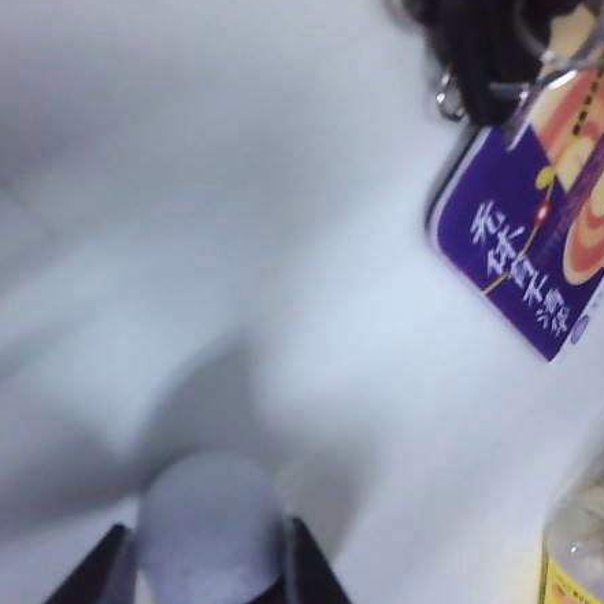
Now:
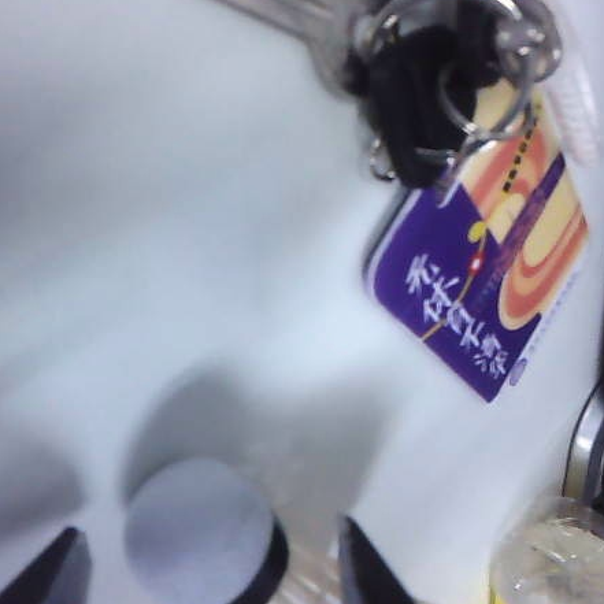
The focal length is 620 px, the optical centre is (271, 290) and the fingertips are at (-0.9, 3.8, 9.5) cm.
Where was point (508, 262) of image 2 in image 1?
[575, 211]
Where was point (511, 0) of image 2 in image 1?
out of view
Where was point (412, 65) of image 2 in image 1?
out of view
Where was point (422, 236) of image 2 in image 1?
[488, 181]
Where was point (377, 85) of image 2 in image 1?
[448, 13]
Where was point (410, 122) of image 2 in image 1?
[482, 52]
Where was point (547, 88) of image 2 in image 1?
out of view
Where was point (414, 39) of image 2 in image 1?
out of view
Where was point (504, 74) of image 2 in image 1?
out of view
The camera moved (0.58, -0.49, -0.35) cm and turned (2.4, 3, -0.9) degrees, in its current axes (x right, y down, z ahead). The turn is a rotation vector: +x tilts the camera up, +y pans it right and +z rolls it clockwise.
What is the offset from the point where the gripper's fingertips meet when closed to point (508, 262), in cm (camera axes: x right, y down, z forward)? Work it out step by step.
In image 1: (575, 211)
Lens distortion: small
With the camera's turn undone = (575, 211) rotated by (-2.4, -3, 0.9) degrees = (535, 243)
Disparity in x = 535 - 508 = 27 px
Pixels from centre = 535 - 271 = 264 px
Depth = (focal length * move right - pixels from centre * move ahead) / disparity = (620 * 0.58 - 264 * (-0.35)) / 27 = (359.6 - (-92.4)) / 27 = 452 / 27 = 16.7 cm
Right of the camera = (x - centre x) * depth / focal length = (508 - 271) * 16.7 / 620 = 6.4 cm
Down from the camera = (y - centre y) * depth / focal length = (262 - 290) * 16.7 / 620 = -0.8 cm
Offset = (right, down, depth) - fingertips = (6.4, -0.8, 16.7) - (-0.9, 3.8, 9.5) = (7.3, -4.6, 7.2) cm
Would the fingertips close on that exact spot? no
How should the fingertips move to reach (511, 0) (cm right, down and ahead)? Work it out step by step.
In image 1: out of view, so can't triangulate
Estimated depth: about 10.7 cm
Right of the camera = (x - centre x) * depth / focal length = (511 - 271) * 10.7 / 620 = 4.1 cm
Down from the camera = (y - centre y) * depth / focal length = (0 - 290) * 10.7 / 620 = -5.0 cm
Offset = (right, down, depth) - fingertips = (4.1, -5.0, 10.7) - (-0.9, 3.8, 9.5) = (5.0, -8.8, 1.2) cm
Would the fingertips close on that exact spot? no
